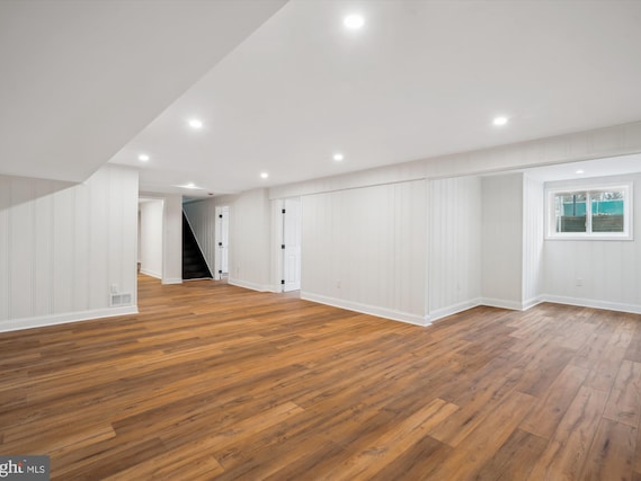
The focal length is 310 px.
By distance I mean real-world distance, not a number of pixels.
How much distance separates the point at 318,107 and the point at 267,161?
228cm

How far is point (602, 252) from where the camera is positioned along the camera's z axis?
5812mm

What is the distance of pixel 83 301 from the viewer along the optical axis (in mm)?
5028

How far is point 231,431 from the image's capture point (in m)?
2.15

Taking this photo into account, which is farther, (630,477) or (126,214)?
(126,214)

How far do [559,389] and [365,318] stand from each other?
2.82m

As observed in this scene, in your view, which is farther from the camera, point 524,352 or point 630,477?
point 524,352

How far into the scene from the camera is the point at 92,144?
293cm

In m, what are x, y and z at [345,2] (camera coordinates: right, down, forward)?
(0.12, -1.13, 1.50)

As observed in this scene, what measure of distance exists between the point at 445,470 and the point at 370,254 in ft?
12.8

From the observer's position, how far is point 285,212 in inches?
308

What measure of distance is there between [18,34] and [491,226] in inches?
263

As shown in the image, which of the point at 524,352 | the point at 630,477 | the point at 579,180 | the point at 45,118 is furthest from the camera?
the point at 579,180

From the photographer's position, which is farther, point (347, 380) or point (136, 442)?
point (347, 380)

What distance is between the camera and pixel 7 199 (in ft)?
14.7

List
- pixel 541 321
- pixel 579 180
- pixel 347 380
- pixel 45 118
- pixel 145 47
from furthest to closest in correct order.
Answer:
pixel 579 180 → pixel 541 321 → pixel 347 380 → pixel 45 118 → pixel 145 47

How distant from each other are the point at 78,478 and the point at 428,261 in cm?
436

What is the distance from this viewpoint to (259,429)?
7.13 ft

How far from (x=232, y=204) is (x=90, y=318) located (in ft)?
15.4

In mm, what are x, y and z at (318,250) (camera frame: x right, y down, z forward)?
(-31, 213, 6561)

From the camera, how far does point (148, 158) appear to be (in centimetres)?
475

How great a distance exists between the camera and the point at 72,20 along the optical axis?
46.8 inches

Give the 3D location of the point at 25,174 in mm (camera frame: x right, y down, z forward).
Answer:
(-3913, -883, 4347)
